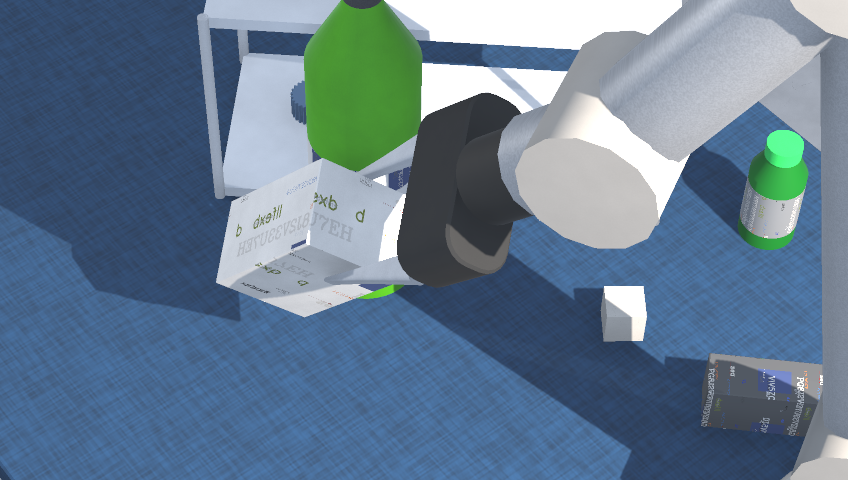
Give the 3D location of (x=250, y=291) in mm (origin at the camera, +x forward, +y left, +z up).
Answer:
(1456, 131, -39)

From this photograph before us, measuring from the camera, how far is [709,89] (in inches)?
42.64

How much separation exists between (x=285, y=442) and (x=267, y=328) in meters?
0.112

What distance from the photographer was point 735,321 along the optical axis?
5.164ft

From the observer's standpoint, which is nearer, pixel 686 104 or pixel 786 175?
pixel 686 104

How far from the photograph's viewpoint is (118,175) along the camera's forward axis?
1.667 meters

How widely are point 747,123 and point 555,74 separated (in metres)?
0.176

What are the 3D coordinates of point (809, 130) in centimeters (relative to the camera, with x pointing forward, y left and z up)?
(261.4, -52.1, 14.8)

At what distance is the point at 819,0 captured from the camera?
3.308ft

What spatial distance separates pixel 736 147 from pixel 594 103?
1.945ft

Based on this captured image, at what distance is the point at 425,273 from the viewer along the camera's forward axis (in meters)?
1.276

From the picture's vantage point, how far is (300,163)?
166.4cm

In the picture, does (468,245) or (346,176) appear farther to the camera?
(346,176)

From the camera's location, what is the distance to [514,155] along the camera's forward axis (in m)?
1.197

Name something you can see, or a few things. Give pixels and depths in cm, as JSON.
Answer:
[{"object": "box", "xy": [309, 237], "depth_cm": 135.8}]

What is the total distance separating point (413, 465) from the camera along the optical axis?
1.479 m

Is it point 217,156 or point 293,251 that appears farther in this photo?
point 217,156

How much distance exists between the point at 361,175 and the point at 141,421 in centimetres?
27.5
